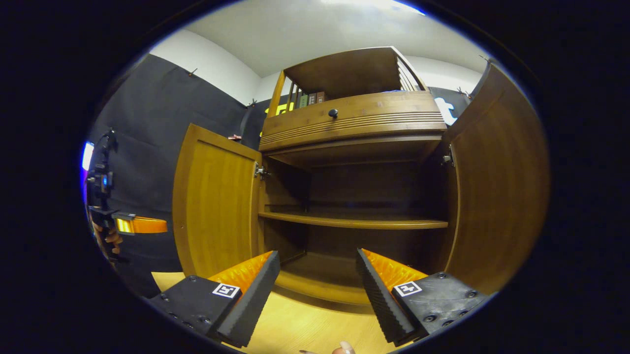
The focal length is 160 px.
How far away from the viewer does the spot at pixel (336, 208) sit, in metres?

0.749 metres

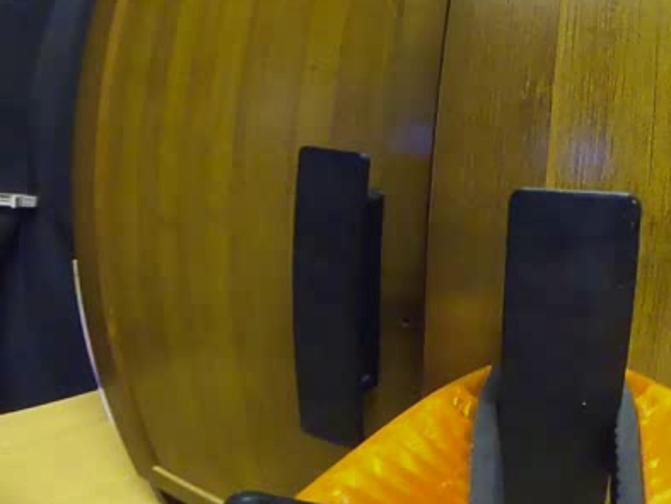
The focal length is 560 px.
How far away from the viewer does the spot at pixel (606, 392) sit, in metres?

0.114 metres

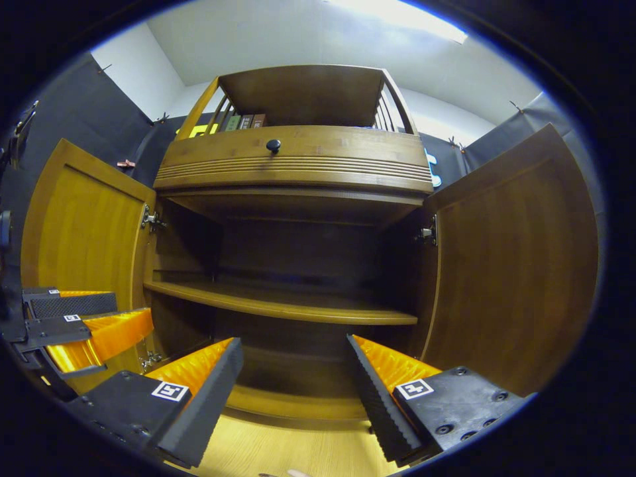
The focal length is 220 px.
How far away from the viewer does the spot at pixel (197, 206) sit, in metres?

0.480 metres

